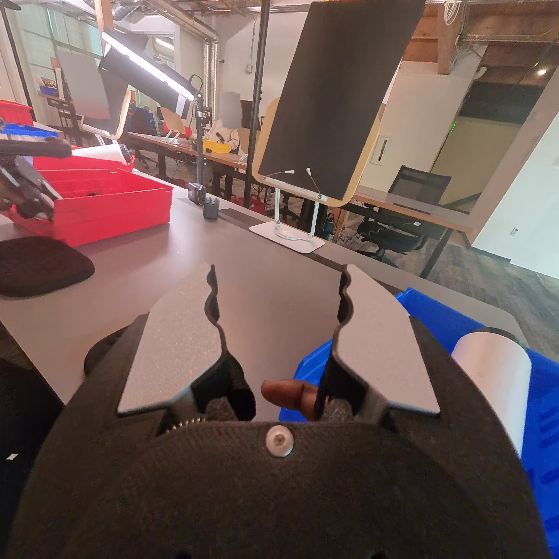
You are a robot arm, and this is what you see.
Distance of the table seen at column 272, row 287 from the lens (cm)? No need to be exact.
50
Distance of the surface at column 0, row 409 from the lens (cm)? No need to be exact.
27
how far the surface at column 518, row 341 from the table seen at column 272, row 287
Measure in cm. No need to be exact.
38
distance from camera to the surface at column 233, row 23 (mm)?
4617
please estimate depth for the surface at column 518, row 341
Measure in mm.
286
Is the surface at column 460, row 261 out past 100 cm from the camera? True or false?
True
